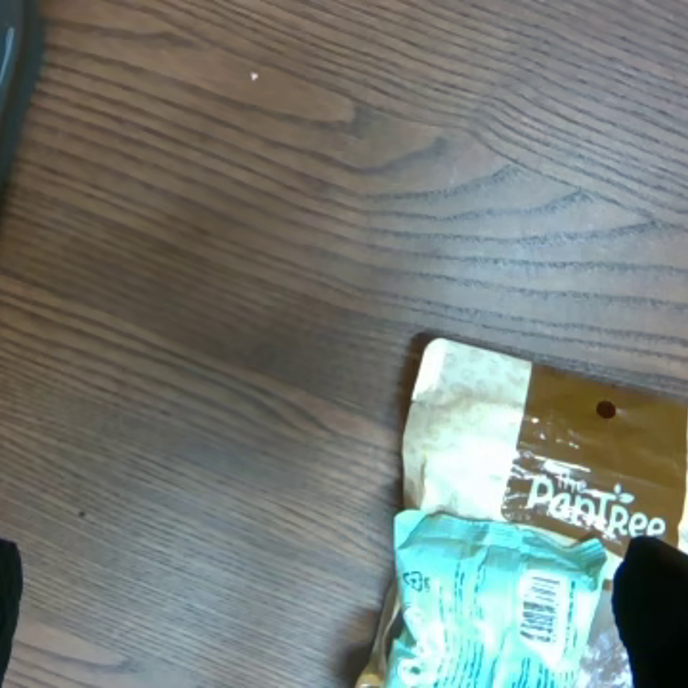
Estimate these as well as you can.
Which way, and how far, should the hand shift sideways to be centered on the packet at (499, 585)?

Around 7.3 cm to the right.

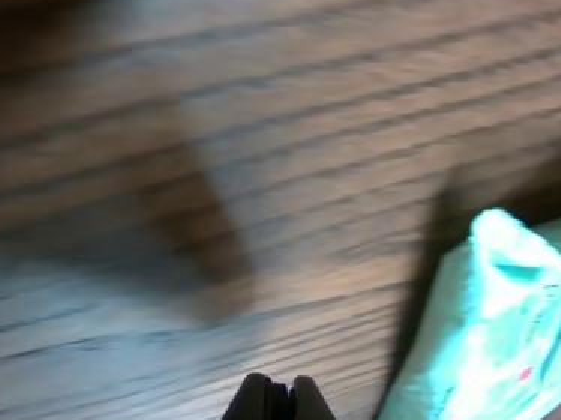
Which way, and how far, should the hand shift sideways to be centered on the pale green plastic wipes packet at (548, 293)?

Around 5.9 cm to the right.

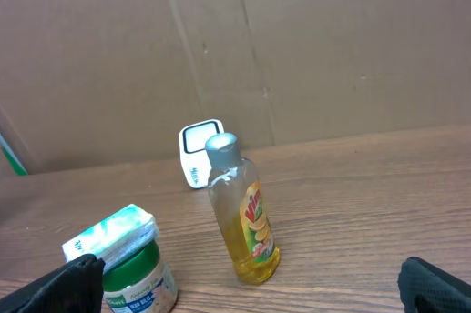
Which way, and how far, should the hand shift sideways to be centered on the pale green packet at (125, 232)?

Around 12.4 cm to the left.

